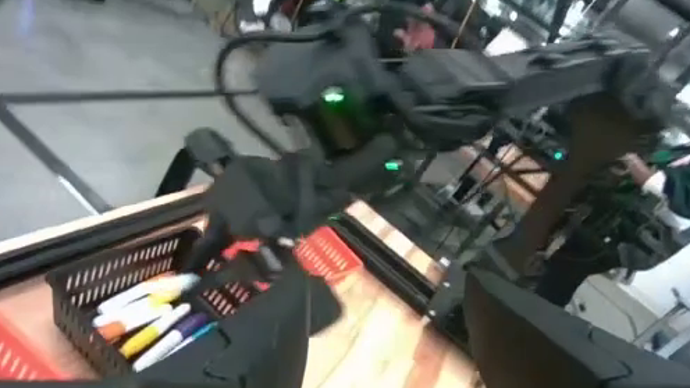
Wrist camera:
Query: Give me the depth of the black basket at (131,287). No need to be exact. Write numbers in words.
Result: forty-one centimetres
Query: Give me the depth of pixel (188,86). No need to be exact. Write numbers in words.
Result: two hundred ninety-six centimetres
Query: Give me the depth of the markers at (155,328). No need to be exact. Write numbers in words.
Result: thirty-eight centimetres
Query: Give me the depth of pixel (24,145). No need to be exact. Write numbers in words.
Result: one hundred seventy-four centimetres
Query: Give me the depth of pixel (192,316). No need to be exact. Write numbers in words.
Result: forty-two centimetres
Query: Give me the depth of pixel (370,380). No need to be exact. Write numbers in words.
Result: fifty centimetres
